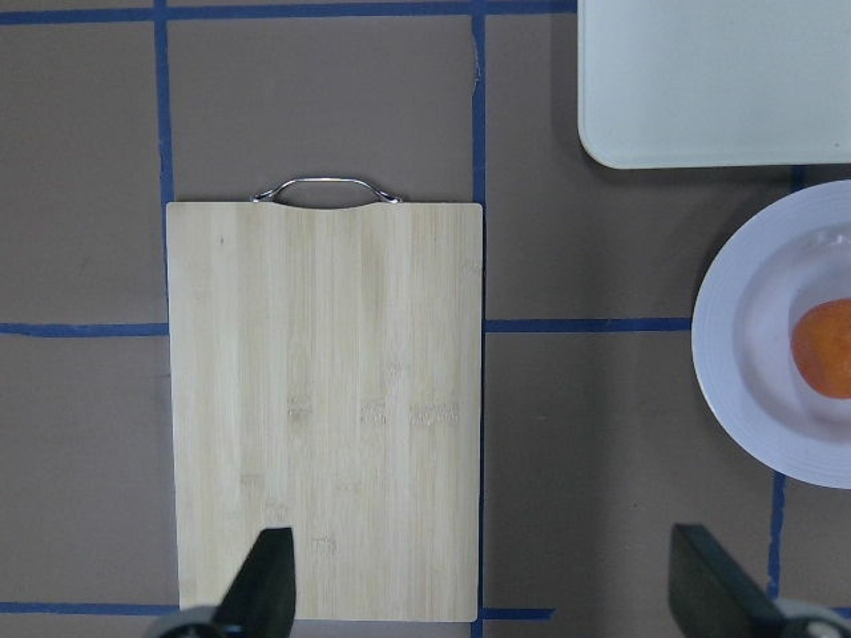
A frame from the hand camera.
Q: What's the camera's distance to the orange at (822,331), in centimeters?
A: 43.4
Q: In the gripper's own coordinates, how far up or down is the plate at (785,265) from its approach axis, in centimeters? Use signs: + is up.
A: 6.5
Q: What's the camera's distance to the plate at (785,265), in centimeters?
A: 45.7
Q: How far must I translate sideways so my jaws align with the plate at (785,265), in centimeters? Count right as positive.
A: 24.9
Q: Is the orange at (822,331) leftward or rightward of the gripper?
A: right
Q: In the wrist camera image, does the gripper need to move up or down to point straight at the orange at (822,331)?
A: up
